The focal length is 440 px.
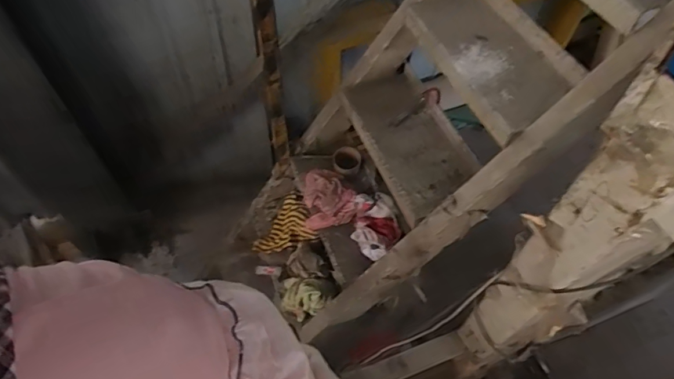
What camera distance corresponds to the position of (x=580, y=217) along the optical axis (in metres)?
0.638

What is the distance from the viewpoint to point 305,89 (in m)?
2.249

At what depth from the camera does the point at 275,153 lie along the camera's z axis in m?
1.370

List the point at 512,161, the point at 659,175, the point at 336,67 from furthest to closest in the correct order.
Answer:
the point at 336,67 → the point at 512,161 → the point at 659,175

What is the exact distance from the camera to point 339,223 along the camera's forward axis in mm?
1244

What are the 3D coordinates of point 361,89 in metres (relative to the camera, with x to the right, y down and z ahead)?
(0.067, -0.282, 1.252)

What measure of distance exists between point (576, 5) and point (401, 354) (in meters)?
2.105

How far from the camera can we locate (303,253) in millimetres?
1341

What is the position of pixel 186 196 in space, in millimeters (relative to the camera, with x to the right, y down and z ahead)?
(-824, 40, 2387)

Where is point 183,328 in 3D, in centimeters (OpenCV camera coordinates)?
(-8.2, 7.4, 23.1)

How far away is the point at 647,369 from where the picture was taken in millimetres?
1735

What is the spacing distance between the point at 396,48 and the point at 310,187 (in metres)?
0.449

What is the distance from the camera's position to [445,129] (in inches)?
45.68

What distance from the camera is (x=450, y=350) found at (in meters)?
1.139

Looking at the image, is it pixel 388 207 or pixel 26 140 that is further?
pixel 26 140

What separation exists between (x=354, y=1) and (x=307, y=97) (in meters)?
0.547

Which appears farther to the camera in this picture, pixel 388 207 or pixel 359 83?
pixel 359 83

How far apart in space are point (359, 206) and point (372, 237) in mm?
111

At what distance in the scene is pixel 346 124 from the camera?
1352 millimetres

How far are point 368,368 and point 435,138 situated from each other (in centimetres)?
61.9

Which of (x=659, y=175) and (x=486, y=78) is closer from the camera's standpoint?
(x=659, y=175)

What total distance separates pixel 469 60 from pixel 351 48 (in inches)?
47.65

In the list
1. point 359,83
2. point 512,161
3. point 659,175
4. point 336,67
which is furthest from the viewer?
point 336,67
